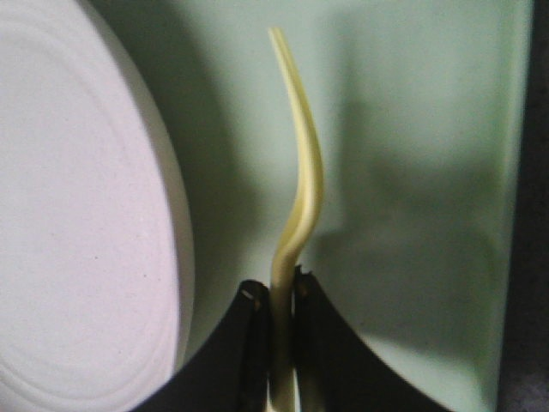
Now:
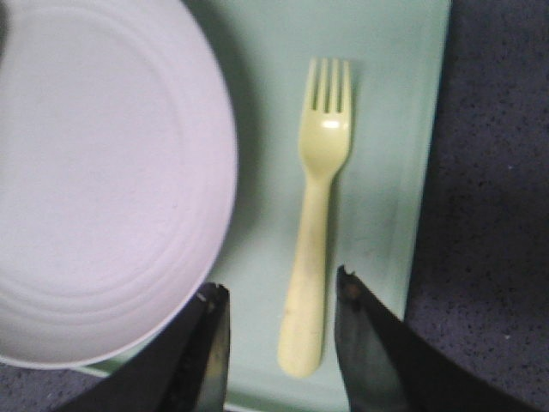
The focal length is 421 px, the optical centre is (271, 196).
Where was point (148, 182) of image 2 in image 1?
[84, 251]
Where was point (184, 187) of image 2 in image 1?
[123, 256]
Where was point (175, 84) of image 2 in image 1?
[74, 114]
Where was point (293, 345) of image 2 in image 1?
out of view
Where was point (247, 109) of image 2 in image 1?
[168, 134]
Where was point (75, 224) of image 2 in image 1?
[31, 306]
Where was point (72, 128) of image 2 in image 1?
out of view
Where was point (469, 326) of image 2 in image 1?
out of view
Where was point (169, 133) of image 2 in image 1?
[87, 184]
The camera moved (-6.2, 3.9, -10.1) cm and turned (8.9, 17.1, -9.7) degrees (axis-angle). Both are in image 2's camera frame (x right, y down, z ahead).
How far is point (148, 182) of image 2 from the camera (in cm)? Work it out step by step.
In image 1: (84, 251)
Lens distortion: small
With the camera's turn undone = (84, 251) rotated by (-8.9, -17.1, 9.7) degrees = (-120, 286)
Disparity in x = -120 - 148 = -268 px
Pixels from centre = -120 - 271 = -391 px
Depth = (focal length * move right - pixels from centre * move ahead) / disparity = (421 * (-6.2) - (-391) * (-10.1)) / (-268) = (-2610.2 - 3949.1) / (-268) = -6559.3 / (-268) = 24.5 cm
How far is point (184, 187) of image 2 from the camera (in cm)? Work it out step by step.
In image 1: (123, 256)
Lens distortion: small
With the camera's turn undone = (123, 256) rotated by (-8.9, -17.1, 9.7) degrees = (-65, 298)
Disparity in x = -65 - 184 = -249 px
Pixels from centre = -65 - 271 = -336 px
Depth = (focal length * move right - pixels from centre * move ahead) / disparity = (421 * (-6.2) - (-336) * (-10.1)) / (-249) = (-2610.2 - 3393.6) / (-249) = -6003.8 / (-249) = 24.1 cm
